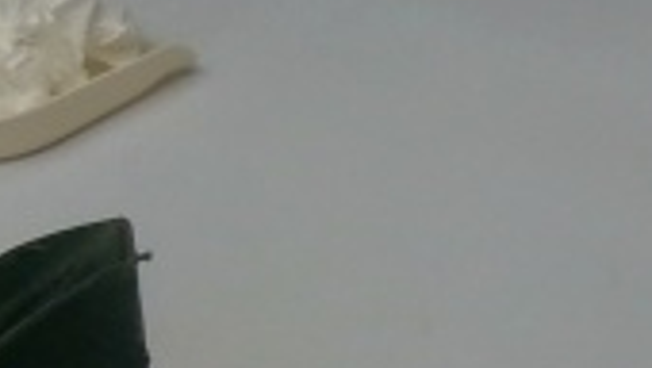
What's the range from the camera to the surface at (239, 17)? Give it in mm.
426 mm

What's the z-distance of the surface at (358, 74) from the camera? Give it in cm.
36.5 cm

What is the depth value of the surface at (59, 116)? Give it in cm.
35.8 cm

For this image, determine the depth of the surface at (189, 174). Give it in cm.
32.4 cm

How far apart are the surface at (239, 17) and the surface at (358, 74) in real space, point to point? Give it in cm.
9.0 cm

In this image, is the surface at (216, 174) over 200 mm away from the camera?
yes

